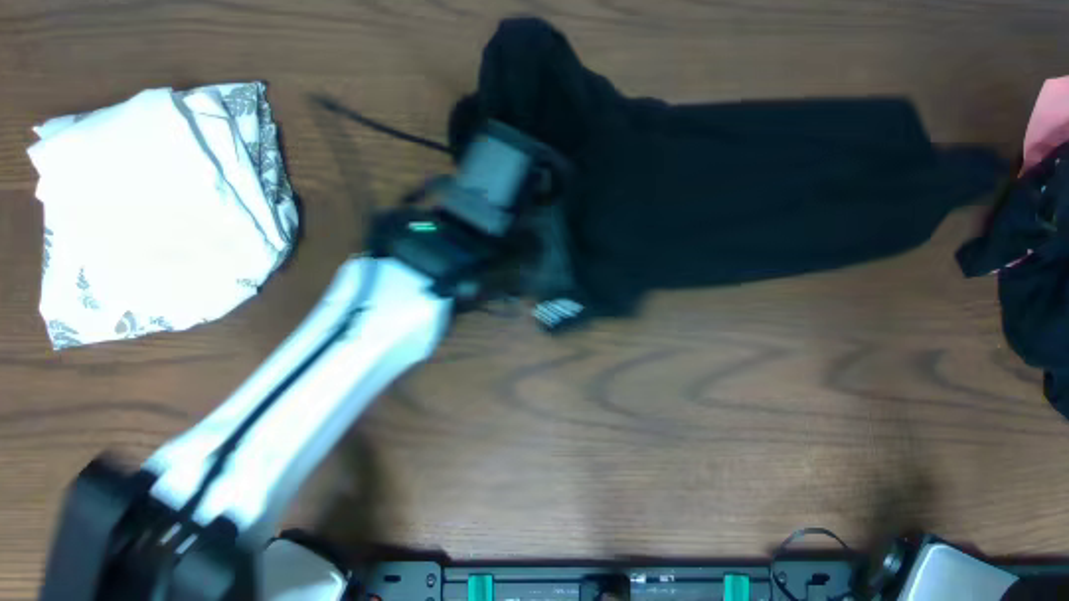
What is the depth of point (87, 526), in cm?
41.9
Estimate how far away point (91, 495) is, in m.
0.414
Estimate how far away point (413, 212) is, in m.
0.580
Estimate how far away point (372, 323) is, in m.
0.512
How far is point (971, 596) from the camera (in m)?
0.585
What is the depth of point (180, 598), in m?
0.411
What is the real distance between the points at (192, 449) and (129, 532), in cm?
7.3
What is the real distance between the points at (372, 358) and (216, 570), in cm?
13.8
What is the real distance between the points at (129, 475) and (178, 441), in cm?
2.7
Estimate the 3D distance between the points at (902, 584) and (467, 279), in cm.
42.4
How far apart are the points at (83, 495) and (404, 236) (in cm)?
22.7
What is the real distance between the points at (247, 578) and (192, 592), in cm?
2.4
